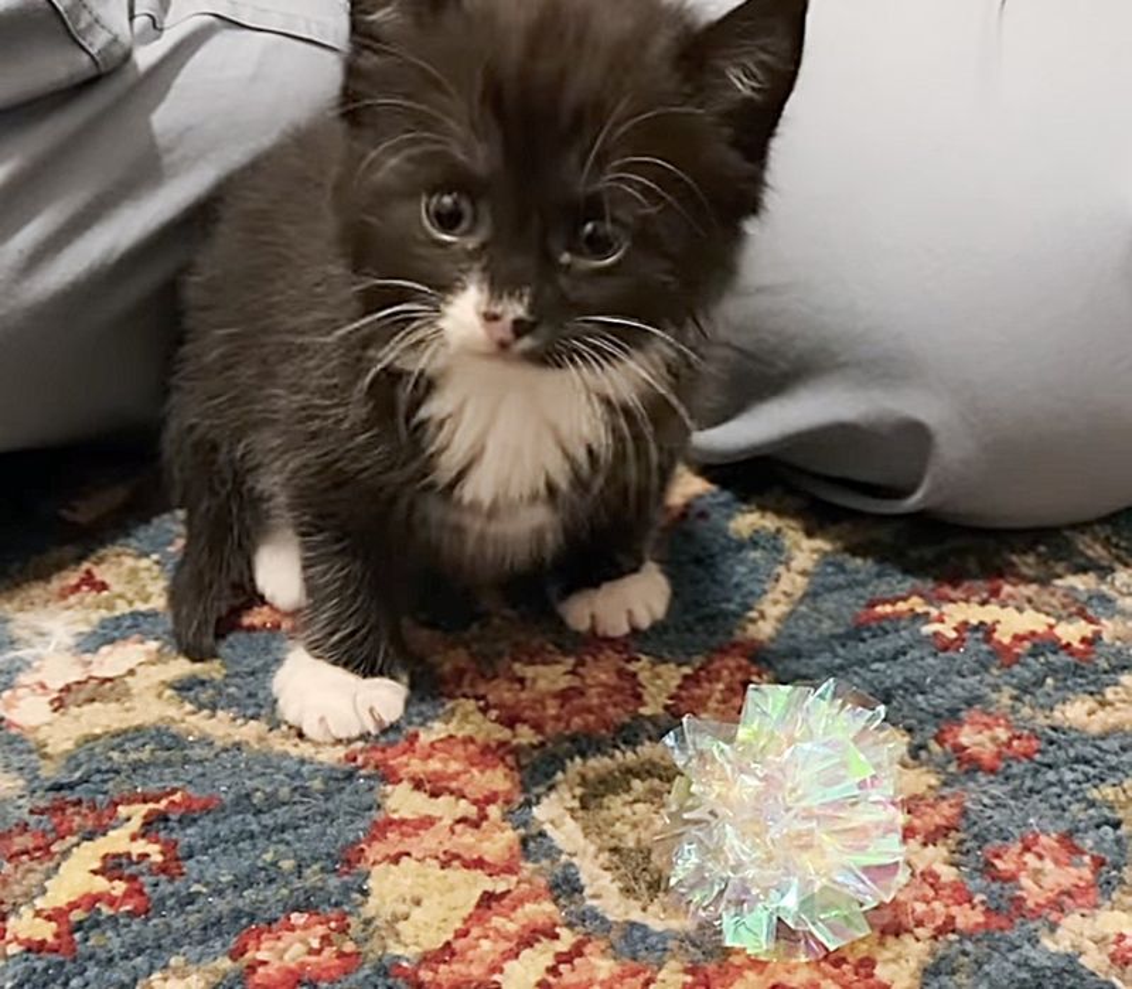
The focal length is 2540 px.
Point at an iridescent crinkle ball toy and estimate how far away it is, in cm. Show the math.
Position in the image: (787, 819)
Edge pixels: (767, 958), (807, 686)
Apparent size = √((807 − 767)² + (958 − 686)²) = 275 px
Real size ≈ 4.8 cm
Distance = focal length × real size ÷ apparent size = 2540 × 4.8 ÷ 275 = 44.3 cm
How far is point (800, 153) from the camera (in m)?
0.526
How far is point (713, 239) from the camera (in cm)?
44.8
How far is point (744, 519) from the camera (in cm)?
54.9
